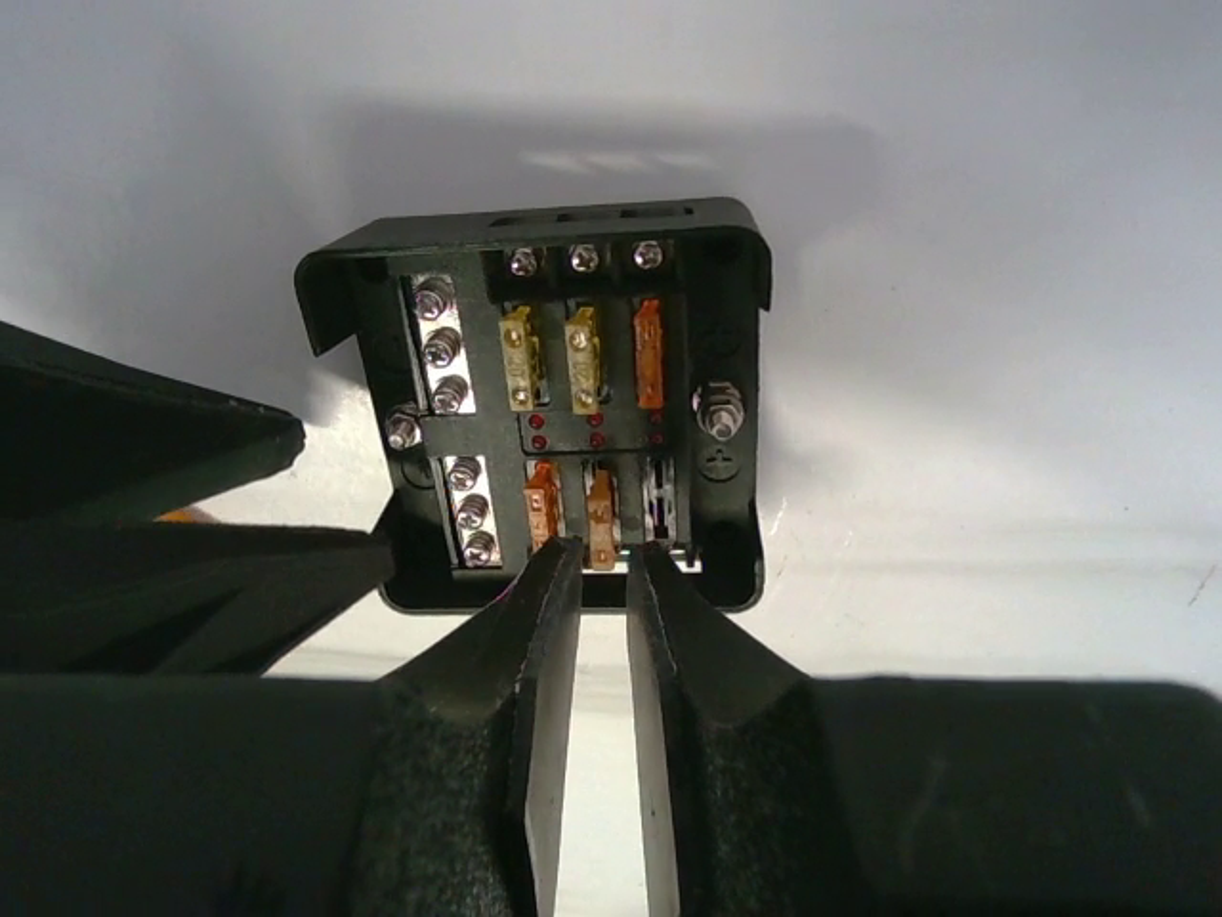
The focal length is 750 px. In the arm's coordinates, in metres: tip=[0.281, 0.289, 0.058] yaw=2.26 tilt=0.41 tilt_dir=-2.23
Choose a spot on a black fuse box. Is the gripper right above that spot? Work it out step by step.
Black fuse box: pixel (562, 358)
Where the gripper would land: (599, 506)
Error right in the picture ~ -0.008 m
Error up in the picture ~ 0.033 m
Picture right, in the arm's axes = (cos(yaw), sin(yaw)) = (cos(2.26), sin(2.26)) = (-0.636, 0.772)
Picture up, in the arm's axes = (-sin(yaw), cos(yaw)) = (-0.772, -0.636)
Move = error right * picture right + error up * picture up = -0.008 * (-0.636, 0.772) + 0.033 * (-0.772, -0.636) = (-0.020, -0.027) m
New position = tip + move = (0.281, 0.289) + (-0.020, -0.027) = (0.261, 0.262) m
Length of the move = sqrt((-0.020)**2 + (-0.027)**2) = 0.034 m
Lined up (within 0.02 m)? 0.034 >= 0.02, so no
